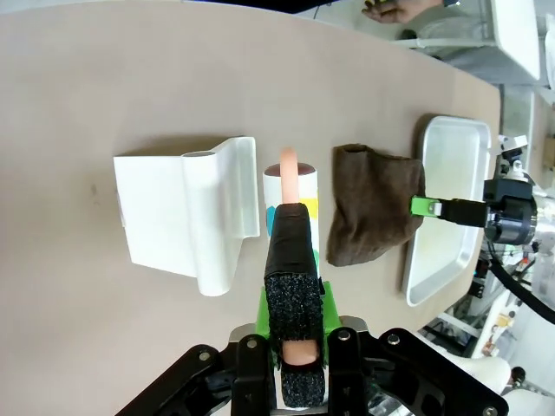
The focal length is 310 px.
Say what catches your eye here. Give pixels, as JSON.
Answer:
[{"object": "roller", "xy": [296, 196]}]

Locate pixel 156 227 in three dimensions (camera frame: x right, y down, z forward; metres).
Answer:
(-0.107, 0.003, 0.249)

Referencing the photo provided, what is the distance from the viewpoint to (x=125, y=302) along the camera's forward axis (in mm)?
287

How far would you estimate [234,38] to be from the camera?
269 millimetres

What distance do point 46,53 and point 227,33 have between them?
0.173 metres

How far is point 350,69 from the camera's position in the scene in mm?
357

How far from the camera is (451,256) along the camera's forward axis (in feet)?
2.229

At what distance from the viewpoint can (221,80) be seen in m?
0.277

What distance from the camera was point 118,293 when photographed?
280mm

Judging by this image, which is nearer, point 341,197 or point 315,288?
point 315,288

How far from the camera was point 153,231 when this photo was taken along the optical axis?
0.253m

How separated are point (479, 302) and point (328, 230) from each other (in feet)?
6.147

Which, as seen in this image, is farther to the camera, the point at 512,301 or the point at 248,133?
the point at 512,301

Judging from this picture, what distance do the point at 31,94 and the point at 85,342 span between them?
25.0cm

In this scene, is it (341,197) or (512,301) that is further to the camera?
(512,301)

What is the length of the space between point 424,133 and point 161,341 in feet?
1.548

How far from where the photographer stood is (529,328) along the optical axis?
2.557 meters

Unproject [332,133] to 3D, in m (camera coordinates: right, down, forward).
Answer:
(0.060, -0.112, 0.371)
